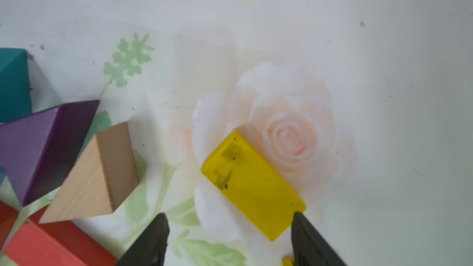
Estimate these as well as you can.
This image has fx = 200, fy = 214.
Q: In this image, how far are the gripper's fingertips from the red block at (53, 249) (inches)? Roughly is fine.
A: Roughly 5 inches.
